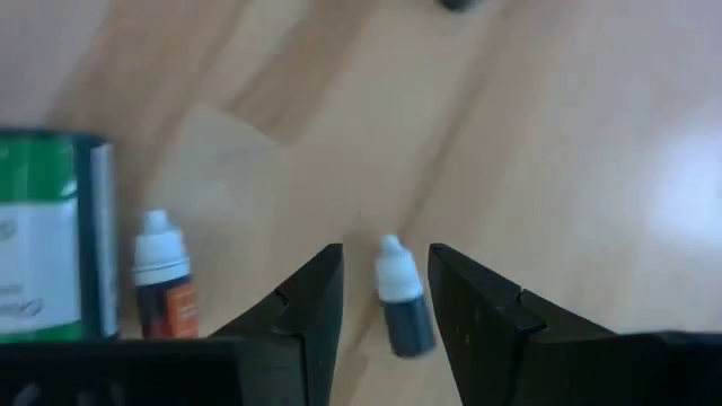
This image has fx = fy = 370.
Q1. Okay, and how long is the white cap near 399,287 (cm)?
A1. About 2.8 cm.

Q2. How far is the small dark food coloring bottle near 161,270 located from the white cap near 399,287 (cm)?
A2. About 8.6 cm.

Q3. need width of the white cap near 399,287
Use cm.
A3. About 1.6 cm.

